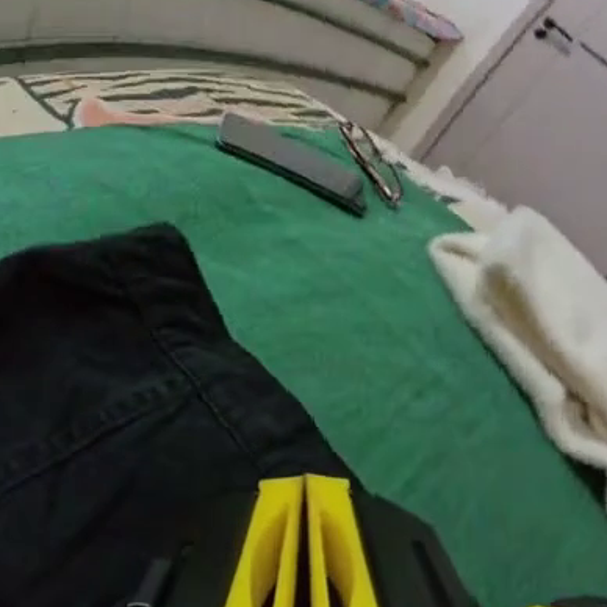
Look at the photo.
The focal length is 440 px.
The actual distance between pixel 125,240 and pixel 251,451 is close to 5 inches.
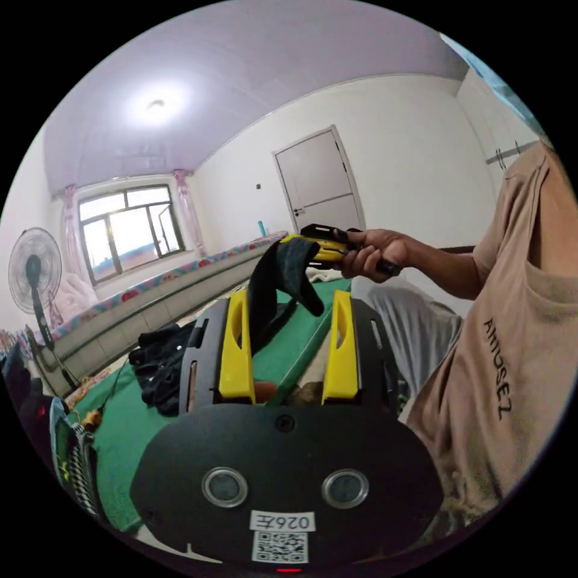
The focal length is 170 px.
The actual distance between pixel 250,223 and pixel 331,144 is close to 76 inches.
